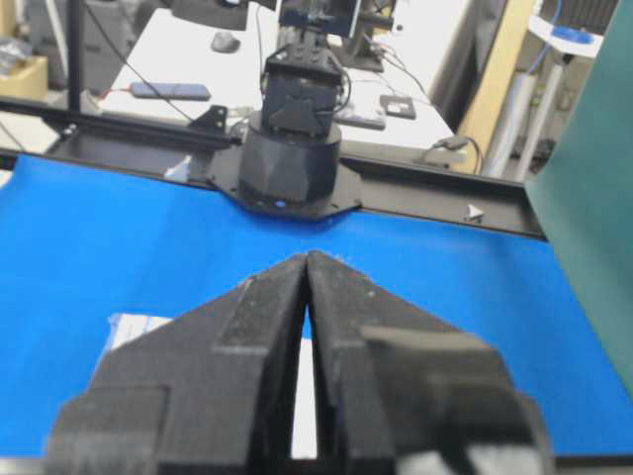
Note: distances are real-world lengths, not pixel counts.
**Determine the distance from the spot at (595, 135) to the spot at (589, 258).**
My estimate is 4.6 in.

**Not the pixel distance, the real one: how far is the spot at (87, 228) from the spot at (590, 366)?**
Roughly 18.6 in.

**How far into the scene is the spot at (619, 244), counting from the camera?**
Approximately 22.0 in.

